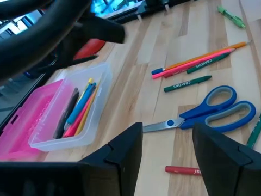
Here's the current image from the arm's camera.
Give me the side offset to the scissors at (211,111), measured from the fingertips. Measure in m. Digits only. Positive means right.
0.075
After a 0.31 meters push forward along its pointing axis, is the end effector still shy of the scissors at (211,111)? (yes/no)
No
